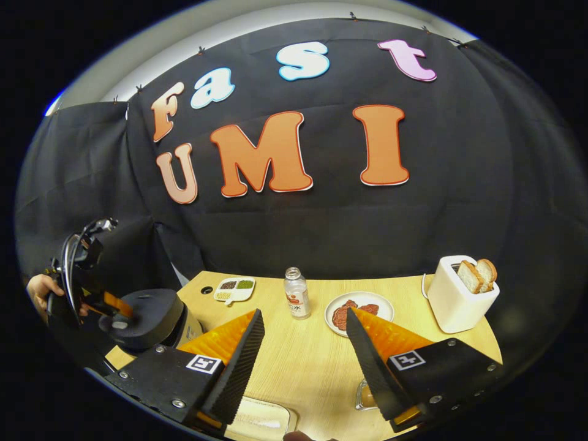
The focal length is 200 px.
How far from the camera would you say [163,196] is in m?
0.823

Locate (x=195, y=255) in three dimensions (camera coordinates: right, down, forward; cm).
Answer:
(-51.9, 20.3, 93.4)

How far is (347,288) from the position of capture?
0.624 m

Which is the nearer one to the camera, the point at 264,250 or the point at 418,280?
the point at 418,280

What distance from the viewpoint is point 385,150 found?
535 millimetres

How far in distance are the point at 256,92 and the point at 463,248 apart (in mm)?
1022

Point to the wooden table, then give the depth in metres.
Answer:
[305, 361], 0.352 metres

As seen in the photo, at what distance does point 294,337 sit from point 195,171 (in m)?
0.768

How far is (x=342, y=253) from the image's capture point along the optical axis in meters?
0.698

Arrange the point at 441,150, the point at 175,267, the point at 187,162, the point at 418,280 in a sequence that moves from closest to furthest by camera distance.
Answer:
the point at 441,150 < the point at 418,280 < the point at 187,162 < the point at 175,267

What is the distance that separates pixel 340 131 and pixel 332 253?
0.482 meters

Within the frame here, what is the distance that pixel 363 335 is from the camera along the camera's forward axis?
0.316 ft

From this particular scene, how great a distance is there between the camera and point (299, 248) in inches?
29.00

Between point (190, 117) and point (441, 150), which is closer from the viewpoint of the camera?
point (441, 150)

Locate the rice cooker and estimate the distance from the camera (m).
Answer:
(149, 318), 0.263 m

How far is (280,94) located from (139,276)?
1.264 metres

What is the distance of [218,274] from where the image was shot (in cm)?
85.3

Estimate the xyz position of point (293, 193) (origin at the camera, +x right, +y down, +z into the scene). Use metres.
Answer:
(-0.001, -0.105, 0.663)

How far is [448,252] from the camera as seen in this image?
0.579 meters
